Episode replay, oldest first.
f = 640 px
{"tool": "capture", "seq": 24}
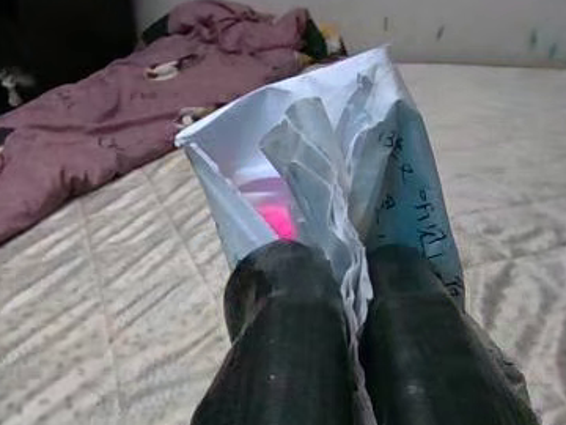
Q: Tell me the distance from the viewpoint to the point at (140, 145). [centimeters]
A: 95.6
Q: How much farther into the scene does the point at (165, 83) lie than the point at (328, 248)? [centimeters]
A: 113.6
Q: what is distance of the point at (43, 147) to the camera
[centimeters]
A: 93.7
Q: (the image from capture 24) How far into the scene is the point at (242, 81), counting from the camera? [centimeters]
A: 118.9
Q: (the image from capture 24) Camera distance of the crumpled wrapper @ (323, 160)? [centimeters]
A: 10.9
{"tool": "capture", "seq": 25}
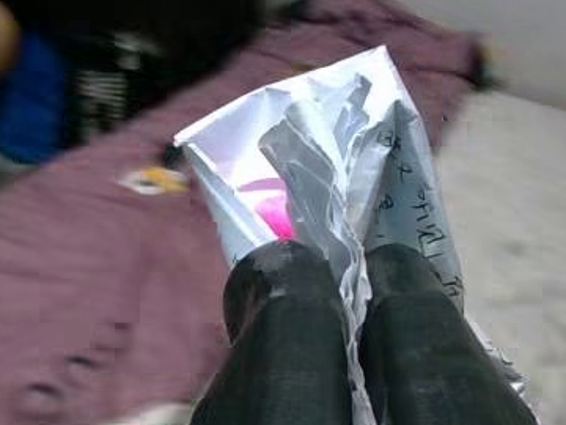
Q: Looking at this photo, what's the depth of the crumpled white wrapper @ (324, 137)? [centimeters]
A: 10.9
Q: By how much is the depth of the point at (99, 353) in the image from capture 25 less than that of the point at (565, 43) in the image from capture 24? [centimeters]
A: 66.4
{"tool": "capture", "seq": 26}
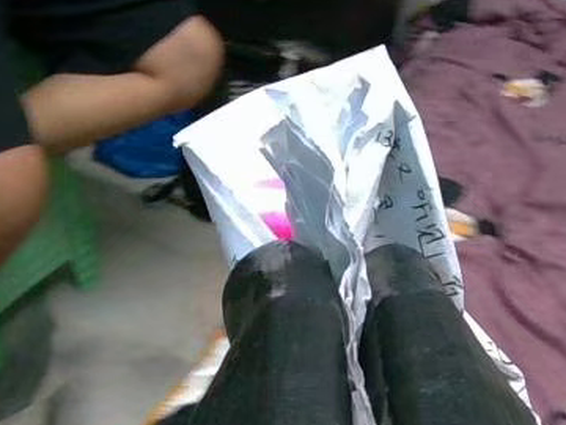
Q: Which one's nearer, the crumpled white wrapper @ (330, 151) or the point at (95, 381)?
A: crumpled white wrapper @ (330, 151)
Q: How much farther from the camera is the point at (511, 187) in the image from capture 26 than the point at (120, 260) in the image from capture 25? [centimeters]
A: 12.4
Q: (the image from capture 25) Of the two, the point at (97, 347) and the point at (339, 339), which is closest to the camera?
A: point at (339, 339)
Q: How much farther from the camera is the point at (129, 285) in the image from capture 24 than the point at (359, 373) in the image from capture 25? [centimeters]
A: 54.9
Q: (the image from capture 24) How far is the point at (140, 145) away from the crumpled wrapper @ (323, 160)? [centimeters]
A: 88.0
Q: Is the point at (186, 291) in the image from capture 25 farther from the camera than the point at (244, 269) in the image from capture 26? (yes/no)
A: yes
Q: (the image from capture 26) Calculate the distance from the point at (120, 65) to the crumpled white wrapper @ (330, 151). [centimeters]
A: 86.0
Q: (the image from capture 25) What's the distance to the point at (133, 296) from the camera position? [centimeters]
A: 65.9
